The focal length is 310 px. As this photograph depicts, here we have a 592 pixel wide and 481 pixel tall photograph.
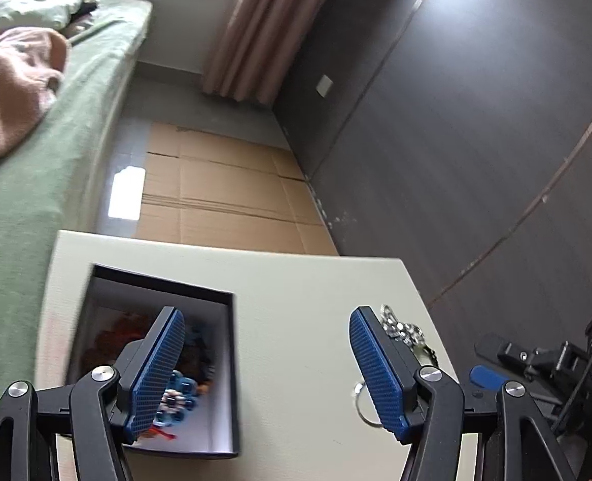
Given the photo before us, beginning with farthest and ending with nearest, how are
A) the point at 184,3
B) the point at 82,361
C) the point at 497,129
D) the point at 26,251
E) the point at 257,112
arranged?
the point at 257,112
the point at 184,3
the point at 497,129
the point at 26,251
the point at 82,361

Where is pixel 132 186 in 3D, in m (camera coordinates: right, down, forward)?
(-0.513, -0.169, 0.881)

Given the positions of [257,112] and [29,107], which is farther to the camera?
[257,112]

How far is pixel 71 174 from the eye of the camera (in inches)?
11.45

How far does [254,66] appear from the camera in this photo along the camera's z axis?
1365mm

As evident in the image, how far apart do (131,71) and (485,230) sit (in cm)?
122.0

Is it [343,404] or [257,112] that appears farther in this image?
[257,112]

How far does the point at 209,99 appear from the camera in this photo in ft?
4.848

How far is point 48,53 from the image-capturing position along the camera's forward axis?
0.329m

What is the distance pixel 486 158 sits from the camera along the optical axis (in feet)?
2.127

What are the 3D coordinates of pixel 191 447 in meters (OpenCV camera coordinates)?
(-0.068, 0.145, 0.173)

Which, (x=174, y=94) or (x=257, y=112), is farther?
(x=257, y=112)

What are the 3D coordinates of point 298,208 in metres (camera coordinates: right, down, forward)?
(0.008, -0.120, 1.187)

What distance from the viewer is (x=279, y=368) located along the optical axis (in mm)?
256

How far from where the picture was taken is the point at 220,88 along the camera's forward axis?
1425mm

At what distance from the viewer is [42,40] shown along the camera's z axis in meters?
0.308

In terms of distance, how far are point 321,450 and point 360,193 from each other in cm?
91.5

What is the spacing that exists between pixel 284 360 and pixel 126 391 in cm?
21.1

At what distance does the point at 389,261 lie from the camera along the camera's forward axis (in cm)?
43.2

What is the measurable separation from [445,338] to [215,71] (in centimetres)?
146.1

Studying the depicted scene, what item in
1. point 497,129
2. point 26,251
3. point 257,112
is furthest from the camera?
point 257,112

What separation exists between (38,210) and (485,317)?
82.6 cm

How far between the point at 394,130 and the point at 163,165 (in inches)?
31.25
